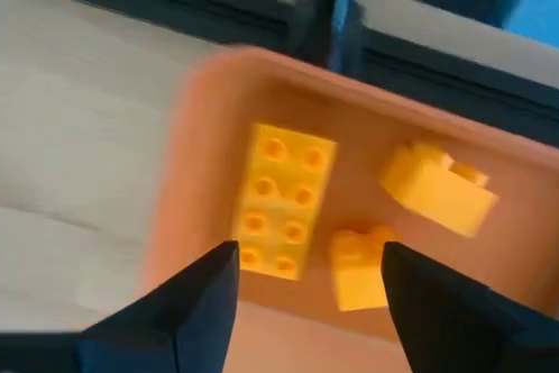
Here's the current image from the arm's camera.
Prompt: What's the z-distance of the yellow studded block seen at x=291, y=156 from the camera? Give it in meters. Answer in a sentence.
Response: The distance from the camera to the yellow studded block seen at x=291, y=156 is 0.140 m.

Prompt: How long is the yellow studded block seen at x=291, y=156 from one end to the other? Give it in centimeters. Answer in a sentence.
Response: The object referred to as the yellow studded block seen at x=291, y=156 is roughly 6.0 cm long.

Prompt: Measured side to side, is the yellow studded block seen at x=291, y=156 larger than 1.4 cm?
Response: yes

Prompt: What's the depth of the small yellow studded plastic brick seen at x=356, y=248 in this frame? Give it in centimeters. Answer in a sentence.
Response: From where the picture was taken, the small yellow studded plastic brick seen at x=356, y=248 is about 15.9 cm away.

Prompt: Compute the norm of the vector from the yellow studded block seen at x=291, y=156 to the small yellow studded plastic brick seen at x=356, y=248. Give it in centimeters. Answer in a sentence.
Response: Between the yellow studded block seen at x=291, y=156 and the small yellow studded plastic brick seen at x=356, y=248, the distance is 5.1 cm.

